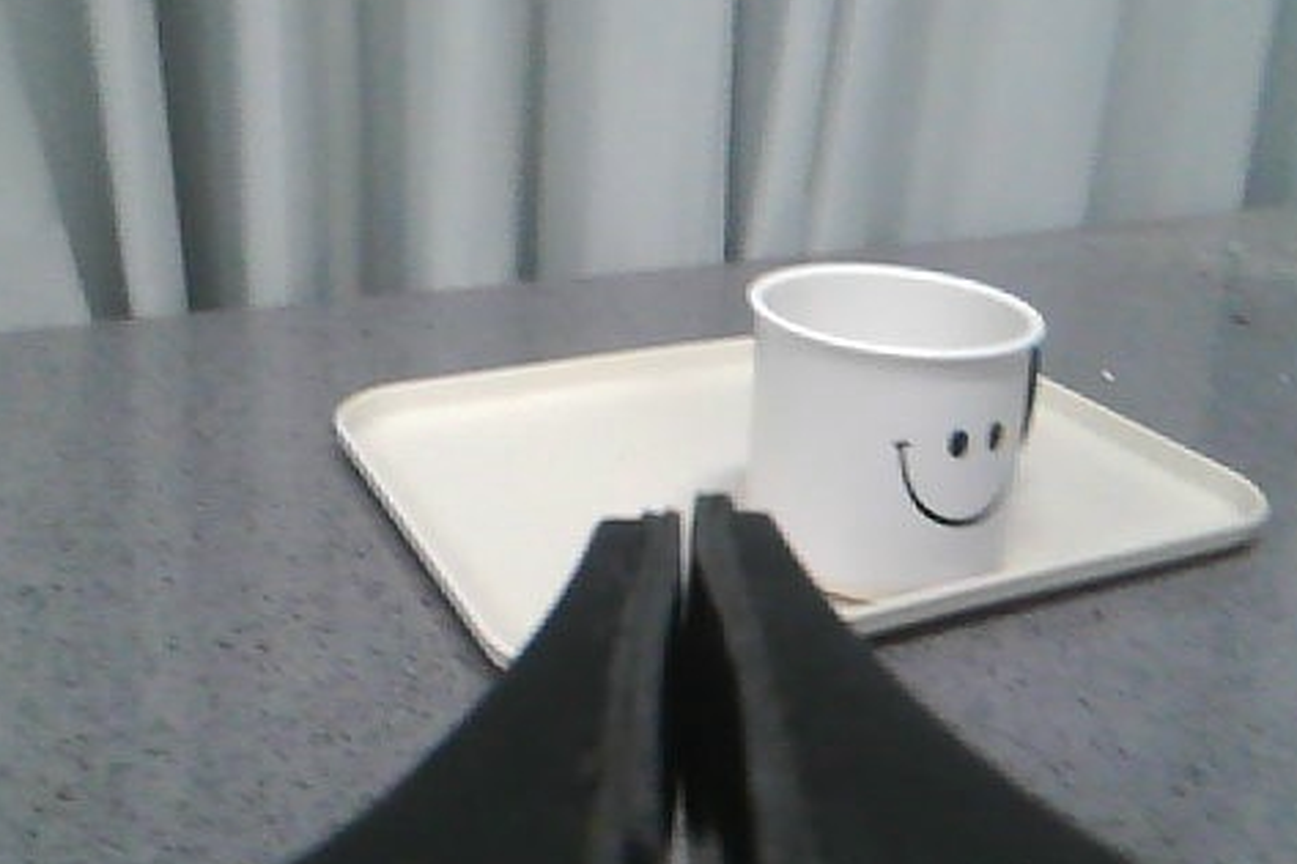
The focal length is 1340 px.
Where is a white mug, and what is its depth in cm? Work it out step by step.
Location: (895, 377)
Opposite edges: (751, 428), (1022, 436)
Apparent span = √((1022 − 751)² + (436 − 428)²) = 271 px
True span ≈ 8.5 cm
Depth = focal length × true span ÷ apparent span = 1340 × 8.5 ÷ 271 = 42.0 cm
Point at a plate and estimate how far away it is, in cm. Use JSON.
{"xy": [494, 467], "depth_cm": 50.7}
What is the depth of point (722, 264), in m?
0.802
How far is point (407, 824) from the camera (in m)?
0.070
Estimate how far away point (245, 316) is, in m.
0.661
